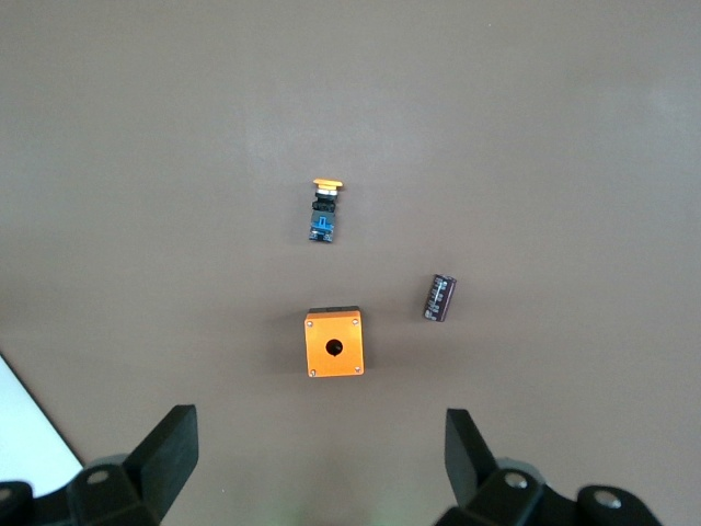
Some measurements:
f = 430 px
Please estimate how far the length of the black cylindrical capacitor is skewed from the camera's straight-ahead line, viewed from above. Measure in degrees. 19
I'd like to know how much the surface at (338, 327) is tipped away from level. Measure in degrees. 2
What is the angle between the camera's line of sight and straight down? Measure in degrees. 8
